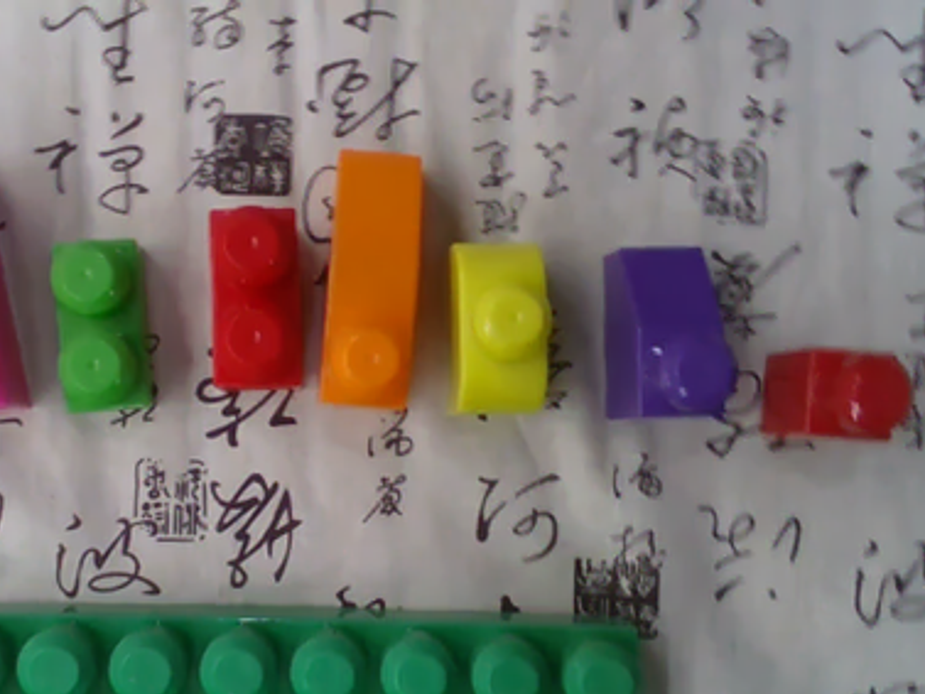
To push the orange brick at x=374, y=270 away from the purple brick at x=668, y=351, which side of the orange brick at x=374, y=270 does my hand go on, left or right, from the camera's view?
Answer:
right
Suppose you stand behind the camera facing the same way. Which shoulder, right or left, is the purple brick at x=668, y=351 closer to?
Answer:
right
